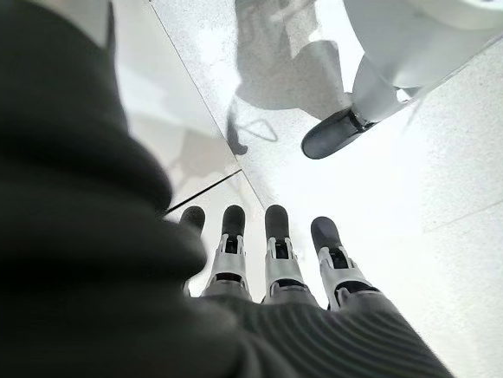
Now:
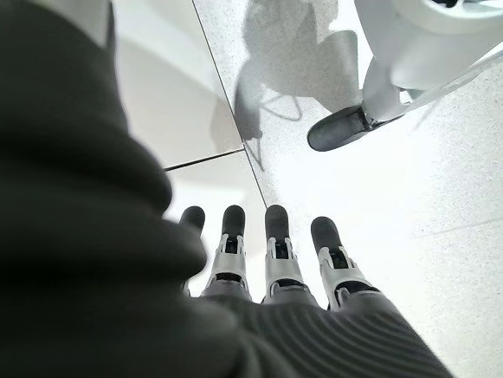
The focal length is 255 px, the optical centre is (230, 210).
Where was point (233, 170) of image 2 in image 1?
[233, 192]
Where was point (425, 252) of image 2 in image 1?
[441, 244]
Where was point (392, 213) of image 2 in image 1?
[401, 210]
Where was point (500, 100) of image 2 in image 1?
[485, 82]
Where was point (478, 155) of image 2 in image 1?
[474, 139]
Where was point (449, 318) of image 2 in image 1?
[479, 308]
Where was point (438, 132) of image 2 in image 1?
[430, 122]
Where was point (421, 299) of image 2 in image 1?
[446, 293]
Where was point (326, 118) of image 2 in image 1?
[317, 126]
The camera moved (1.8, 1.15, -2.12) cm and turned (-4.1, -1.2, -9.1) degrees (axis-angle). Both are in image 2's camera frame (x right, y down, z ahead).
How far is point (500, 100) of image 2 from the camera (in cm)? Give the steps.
Match in image 1: (485, 82)
Lens distortion: too large to triangulate
Depth by eye ≈ 44.4 cm
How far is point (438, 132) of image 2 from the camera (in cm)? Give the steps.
Match in image 1: (430, 122)
Lens distortion: small
Without the rotation = (430, 122) rotated by (4.1, 1.2, 9.1) degrees = (457, 134)
Shift in x = 457 − 438 = 19 px
Pixels from centre = 457 − 230 = 227 px
Depth = (focal length × move right − pixels from centre × move ahead) ÷ shift = (255 × 1.8 − 227 × (-2.12)) ÷ 19 = (459 − (-481.24)) ÷ 19 = 940.24 ÷ 19 = 49.5 cm
